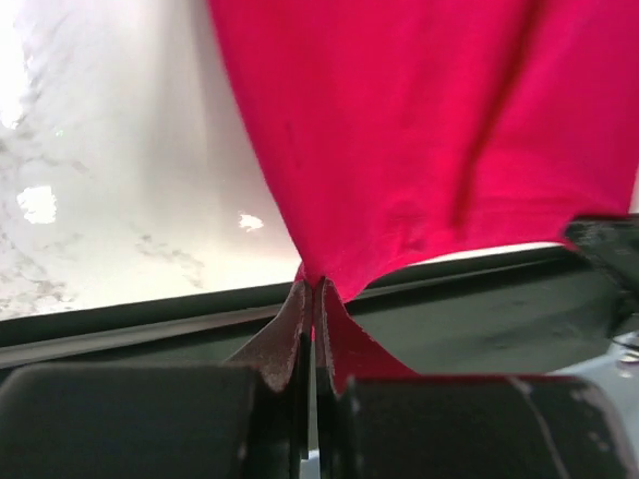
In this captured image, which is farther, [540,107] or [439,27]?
[540,107]

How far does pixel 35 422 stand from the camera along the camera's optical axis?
31 mm

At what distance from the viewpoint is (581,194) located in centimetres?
23.9

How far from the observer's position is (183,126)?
16.0 cm

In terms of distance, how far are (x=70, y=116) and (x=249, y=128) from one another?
0.205ft

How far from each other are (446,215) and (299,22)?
0.409ft

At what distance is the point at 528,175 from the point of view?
231mm

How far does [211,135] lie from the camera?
0.543ft

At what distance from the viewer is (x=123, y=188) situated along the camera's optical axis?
162 mm

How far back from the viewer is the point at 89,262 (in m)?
0.172

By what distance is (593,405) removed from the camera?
0.104 feet

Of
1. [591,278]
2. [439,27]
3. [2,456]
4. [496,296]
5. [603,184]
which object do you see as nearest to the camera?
[2,456]

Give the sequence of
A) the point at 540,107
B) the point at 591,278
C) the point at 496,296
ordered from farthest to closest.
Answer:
the point at 591,278 > the point at 496,296 > the point at 540,107

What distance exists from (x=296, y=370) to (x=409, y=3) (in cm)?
15.4

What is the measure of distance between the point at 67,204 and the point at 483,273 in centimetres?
24.1

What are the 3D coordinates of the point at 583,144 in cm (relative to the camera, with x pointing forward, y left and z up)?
(23.2, -14.4, 5.2)

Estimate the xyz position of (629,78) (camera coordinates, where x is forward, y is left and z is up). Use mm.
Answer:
(229, -168, 87)

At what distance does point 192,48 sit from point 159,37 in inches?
0.43

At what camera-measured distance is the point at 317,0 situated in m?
0.155

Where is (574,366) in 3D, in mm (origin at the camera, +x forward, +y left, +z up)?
(405, -242, -121)

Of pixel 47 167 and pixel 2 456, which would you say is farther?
pixel 47 167

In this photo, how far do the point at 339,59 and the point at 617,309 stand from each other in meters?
0.359

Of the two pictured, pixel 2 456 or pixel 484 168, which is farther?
pixel 484 168
